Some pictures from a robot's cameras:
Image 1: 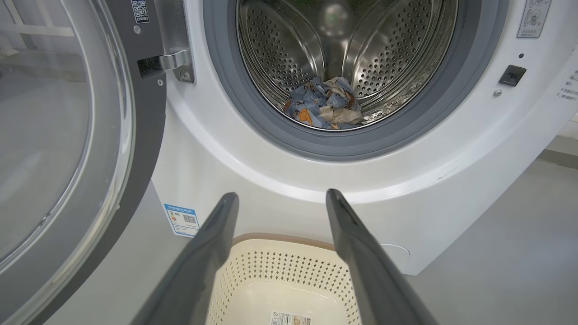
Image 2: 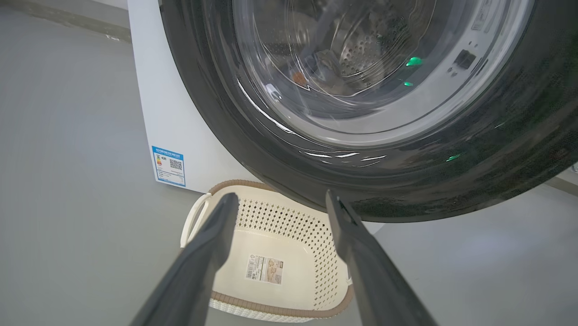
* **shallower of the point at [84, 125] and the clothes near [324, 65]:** The clothes near [324, 65]
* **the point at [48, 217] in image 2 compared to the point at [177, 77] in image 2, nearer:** The point at [177, 77] in image 2
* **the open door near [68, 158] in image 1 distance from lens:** 0.164 m
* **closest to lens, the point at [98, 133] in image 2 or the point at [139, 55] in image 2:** The point at [139, 55] in image 2
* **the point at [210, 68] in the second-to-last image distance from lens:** 0.262 m
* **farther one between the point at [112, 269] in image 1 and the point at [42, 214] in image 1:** The point at [112, 269] in image 1
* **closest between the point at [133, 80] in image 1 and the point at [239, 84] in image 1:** The point at [133, 80] in image 1
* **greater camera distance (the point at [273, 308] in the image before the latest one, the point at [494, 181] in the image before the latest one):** The point at [273, 308] in the image before the latest one
